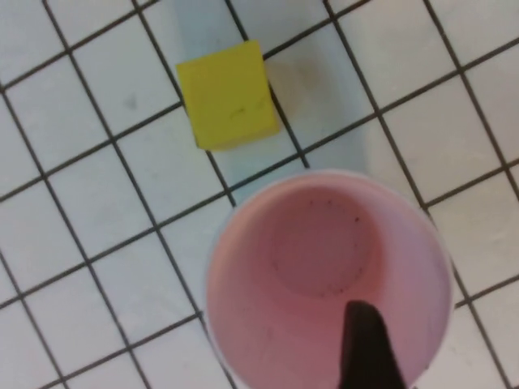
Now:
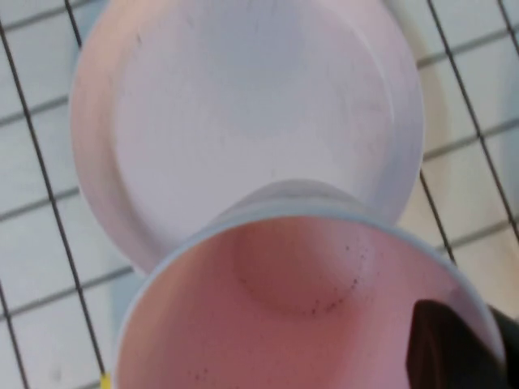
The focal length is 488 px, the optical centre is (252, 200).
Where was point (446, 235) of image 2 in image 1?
out of view
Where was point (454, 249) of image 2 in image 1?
out of view
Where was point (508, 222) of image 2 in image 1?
out of view
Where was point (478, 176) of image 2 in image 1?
out of view
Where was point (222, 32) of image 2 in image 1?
out of view
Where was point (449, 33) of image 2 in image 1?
out of view
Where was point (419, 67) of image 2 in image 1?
out of view
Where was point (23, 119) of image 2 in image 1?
out of view
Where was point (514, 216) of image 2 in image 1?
out of view
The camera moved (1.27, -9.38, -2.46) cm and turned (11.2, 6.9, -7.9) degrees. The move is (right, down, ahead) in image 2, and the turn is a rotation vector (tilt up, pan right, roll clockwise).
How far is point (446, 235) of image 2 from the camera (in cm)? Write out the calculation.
Match in image 1: out of view, so can't triangulate
Estimated depth ≈ 30.5 cm
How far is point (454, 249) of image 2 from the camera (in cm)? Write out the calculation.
Match in image 1: out of view, so can't triangulate
Estimated depth ≈ 30.4 cm
